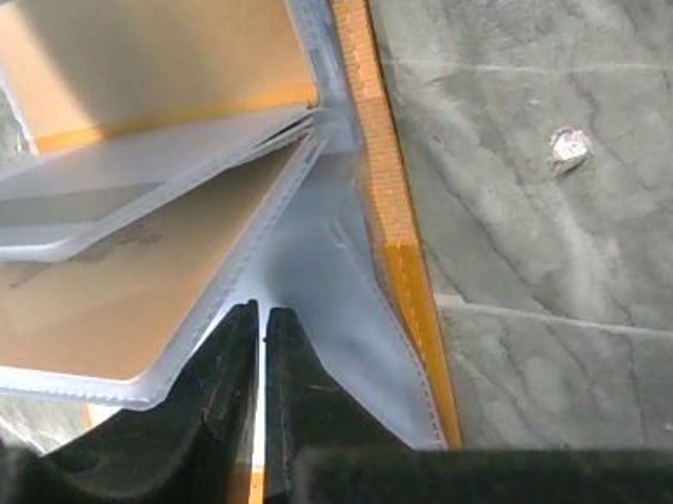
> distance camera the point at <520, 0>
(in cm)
The camera is 10.8 centimetres from the point at <520, 0>.
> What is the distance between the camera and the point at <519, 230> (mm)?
It's about 121 millimetres away.
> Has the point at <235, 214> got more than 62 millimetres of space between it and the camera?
Yes.
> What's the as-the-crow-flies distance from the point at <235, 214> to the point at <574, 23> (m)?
It comes to 0.055 metres.
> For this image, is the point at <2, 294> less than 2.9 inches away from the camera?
No.
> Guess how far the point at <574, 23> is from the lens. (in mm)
I'd estimate 105 millimetres.
